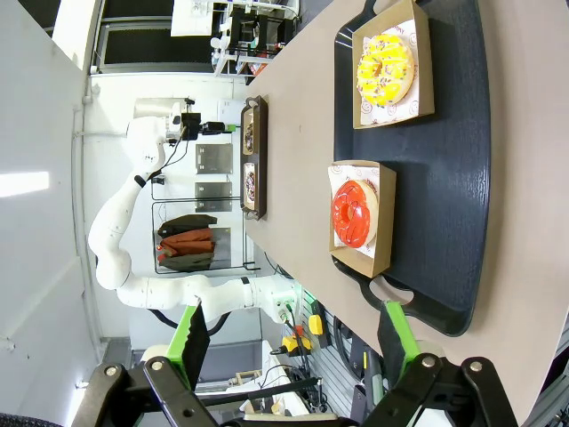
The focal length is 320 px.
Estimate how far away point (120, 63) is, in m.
3.756
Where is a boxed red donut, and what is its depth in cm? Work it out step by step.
Pixel: (362, 184)
Edges: (355, 269), (363, 160)
Size in pixels = sqrt((363 - 355)^2 + (269 - 160)^2) = 109 px
True size: about 15.2 cm
Distance from the camera = focal length * true size / size in pixels = 320 * 15.2 / 109 = 44.6 cm
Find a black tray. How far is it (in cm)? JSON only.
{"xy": [437, 151], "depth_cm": 31.9}
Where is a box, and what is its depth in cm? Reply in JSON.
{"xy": [378, 22], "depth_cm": 35.6}
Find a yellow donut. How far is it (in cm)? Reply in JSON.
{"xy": [386, 67], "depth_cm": 34.2}
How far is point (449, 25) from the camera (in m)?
0.273
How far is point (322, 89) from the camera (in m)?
0.586
